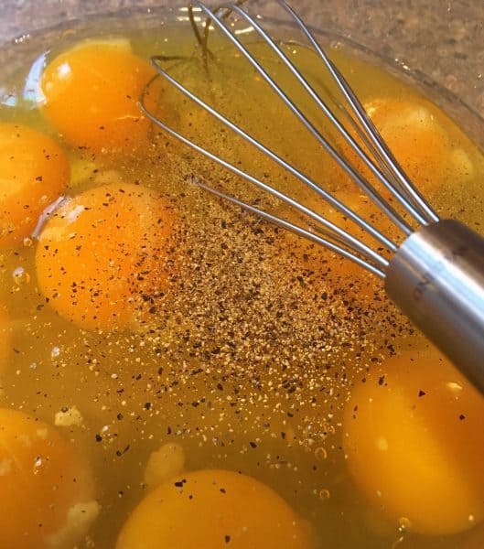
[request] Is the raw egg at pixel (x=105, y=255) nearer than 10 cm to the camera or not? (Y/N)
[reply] N
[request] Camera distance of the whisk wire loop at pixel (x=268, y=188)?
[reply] It's roughly 23.1 cm from the lens.
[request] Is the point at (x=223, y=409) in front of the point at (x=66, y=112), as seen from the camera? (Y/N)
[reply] Y
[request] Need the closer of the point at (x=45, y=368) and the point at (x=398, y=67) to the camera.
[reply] The point at (x=45, y=368).
